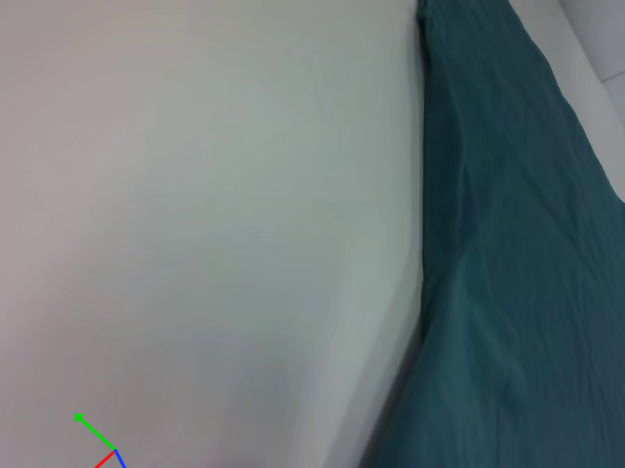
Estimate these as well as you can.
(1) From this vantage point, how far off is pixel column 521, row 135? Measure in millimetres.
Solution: ~527 mm
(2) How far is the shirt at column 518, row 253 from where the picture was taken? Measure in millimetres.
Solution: ~431 mm
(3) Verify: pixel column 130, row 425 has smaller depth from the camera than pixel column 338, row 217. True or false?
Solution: True
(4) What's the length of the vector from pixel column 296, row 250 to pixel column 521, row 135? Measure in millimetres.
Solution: ~361 mm
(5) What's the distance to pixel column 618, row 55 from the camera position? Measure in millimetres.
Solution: ~972 mm
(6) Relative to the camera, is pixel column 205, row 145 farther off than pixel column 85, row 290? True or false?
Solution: True
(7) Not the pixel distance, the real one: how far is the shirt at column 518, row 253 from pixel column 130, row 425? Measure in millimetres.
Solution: ~340 mm
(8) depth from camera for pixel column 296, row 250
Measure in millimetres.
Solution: ~237 mm
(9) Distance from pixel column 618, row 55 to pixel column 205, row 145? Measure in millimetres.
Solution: ~968 mm
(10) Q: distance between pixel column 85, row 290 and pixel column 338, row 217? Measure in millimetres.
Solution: ~133 mm
